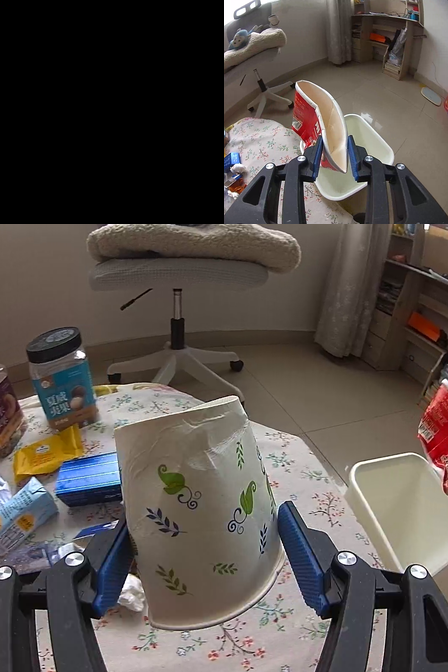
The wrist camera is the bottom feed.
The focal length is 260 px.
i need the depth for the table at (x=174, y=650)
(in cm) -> About 18.8cm from the camera.
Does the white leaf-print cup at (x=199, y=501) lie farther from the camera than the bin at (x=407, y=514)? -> no
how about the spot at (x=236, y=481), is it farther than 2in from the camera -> yes
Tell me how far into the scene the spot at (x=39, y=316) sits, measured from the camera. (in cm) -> 86.6cm or so.
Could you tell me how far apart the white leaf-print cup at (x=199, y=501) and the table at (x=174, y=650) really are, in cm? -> Around 20.2cm, point to point.
